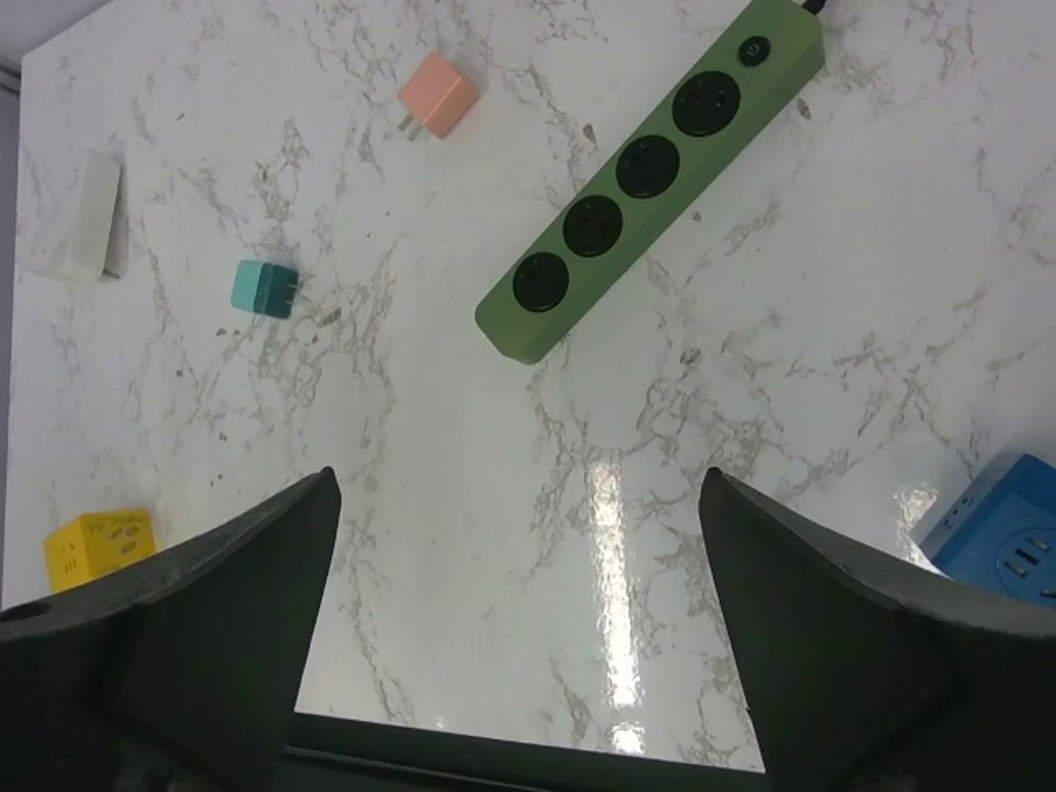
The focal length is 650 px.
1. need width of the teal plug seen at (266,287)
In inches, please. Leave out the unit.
1.9
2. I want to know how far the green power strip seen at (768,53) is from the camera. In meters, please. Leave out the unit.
0.341
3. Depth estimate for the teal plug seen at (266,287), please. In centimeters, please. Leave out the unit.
50.2
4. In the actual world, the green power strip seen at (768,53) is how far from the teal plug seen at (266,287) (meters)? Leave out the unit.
0.382
